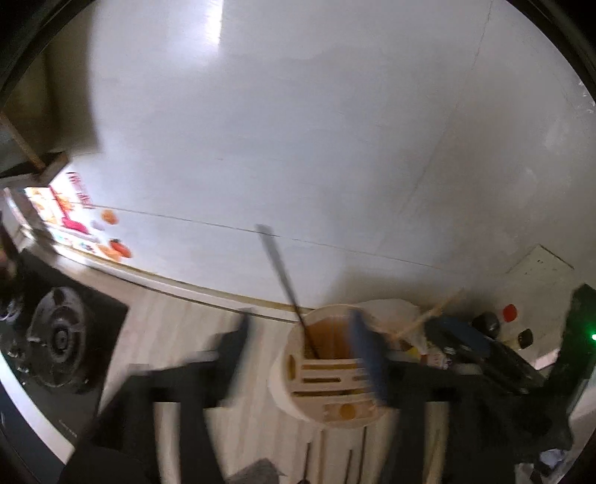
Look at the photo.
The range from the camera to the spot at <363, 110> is 16 centimetres.
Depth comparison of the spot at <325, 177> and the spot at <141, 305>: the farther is the spot at <141, 305>.
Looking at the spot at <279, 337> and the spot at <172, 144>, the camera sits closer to the spot at <172, 144>.
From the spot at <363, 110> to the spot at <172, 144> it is 19 centimetres.
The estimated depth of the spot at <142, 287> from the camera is 41 centimetres.
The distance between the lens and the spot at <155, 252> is 34 centimetres.
